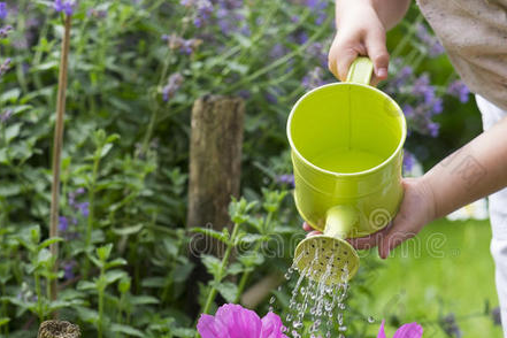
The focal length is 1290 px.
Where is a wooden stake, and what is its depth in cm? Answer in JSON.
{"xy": [212, 176], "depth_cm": 157.8}
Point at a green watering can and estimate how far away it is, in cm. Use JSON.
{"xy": [345, 170], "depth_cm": 125.5}
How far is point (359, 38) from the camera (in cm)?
131.2
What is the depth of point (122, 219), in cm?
161.6
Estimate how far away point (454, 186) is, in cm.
118.4
